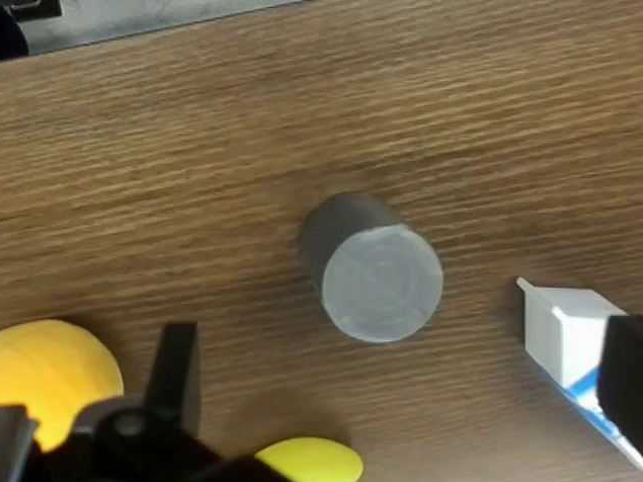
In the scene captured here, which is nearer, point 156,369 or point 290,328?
point 156,369

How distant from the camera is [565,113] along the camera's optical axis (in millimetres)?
319

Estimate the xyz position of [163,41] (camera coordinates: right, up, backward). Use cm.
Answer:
(-6.3, 7.9, -29.3)

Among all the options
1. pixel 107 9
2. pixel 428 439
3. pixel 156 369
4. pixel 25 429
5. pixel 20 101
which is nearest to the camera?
pixel 25 429

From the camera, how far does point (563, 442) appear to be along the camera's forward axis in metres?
0.359

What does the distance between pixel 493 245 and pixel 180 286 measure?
0.137m

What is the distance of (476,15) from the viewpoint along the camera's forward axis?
0.999 feet

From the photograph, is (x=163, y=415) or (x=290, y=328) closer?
(x=163, y=415)

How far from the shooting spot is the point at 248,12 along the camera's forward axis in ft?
0.964

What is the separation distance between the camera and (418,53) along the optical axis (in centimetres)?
30.6

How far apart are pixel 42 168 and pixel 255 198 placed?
0.290 ft

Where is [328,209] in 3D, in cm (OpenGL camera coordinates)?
(0.2, 1.3, -29.9)

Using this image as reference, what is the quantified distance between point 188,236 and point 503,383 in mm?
160

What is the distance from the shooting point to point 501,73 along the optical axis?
12.27 inches

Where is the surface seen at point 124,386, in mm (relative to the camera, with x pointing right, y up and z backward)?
(-88, -65, -325)

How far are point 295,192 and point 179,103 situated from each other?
0.060 m

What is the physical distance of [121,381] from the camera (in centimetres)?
30.9

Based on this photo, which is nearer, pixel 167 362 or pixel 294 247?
pixel 167 362

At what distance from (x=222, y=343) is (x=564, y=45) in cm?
19.0

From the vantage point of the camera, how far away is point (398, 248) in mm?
253

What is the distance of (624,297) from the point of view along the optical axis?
0.344m

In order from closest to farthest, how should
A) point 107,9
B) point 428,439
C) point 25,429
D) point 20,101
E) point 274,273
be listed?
point 25,429, point 20,101, point 274,273, point 428,439, point 107,9

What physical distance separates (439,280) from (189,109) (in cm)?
12.3
